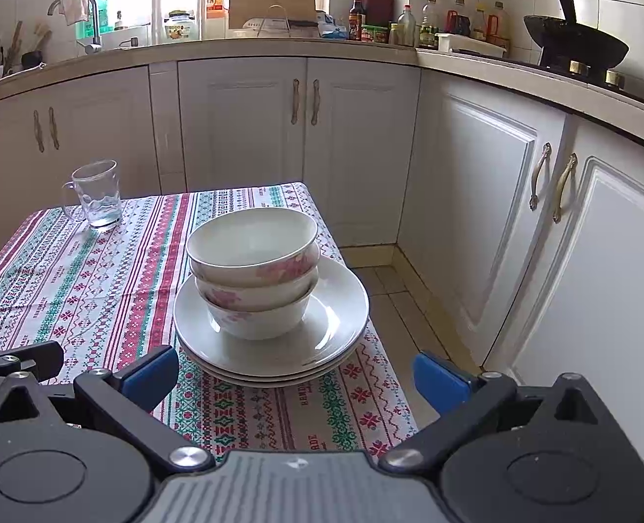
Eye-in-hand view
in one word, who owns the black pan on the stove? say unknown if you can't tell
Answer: unknown
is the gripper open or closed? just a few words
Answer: it's open
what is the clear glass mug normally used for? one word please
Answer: drinking
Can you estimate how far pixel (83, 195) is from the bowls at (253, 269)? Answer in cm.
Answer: 40.8 cm
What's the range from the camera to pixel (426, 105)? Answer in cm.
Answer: 106.0 cm
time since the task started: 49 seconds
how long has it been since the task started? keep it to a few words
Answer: 49 seconds
